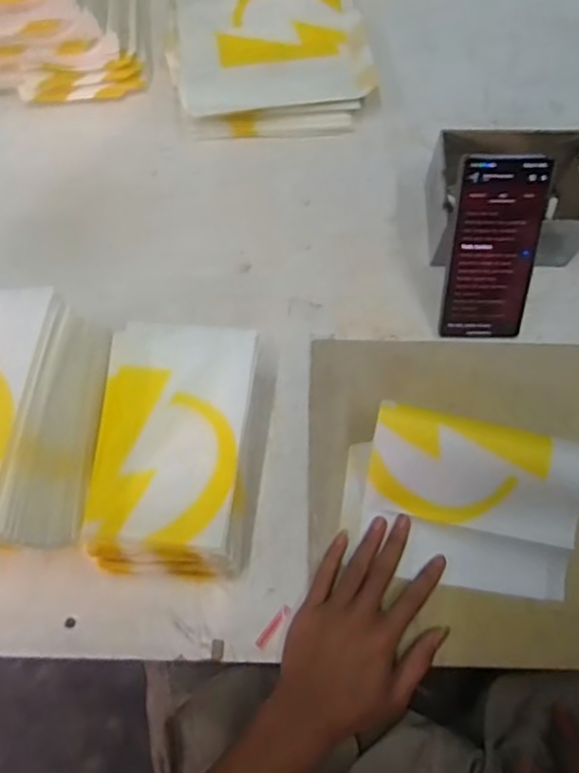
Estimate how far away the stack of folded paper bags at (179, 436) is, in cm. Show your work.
Edge pixels: (180, 325), (155, 569)
Actual size across the line of sight ≈ 20.5 cm
Apparent size = √((180 − 155)² + (569 − 325)²) = 245 px
Focal length ≈ 600 px
Distance = focal length × actual size / apparent size = 600 × 20.5 / 245 = 50.2 cm
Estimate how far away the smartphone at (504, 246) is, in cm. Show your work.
Edge pixels: (509, 154), (481, 337)
Actual size across the line of sight ≈ 16.1 cm
Apparent size = √((509 − 481)² + (337 − 154)²) = 185 px
Distance = focal length × actual size / apparent size = 600 × 16.1 / 185 = 52.2 cm
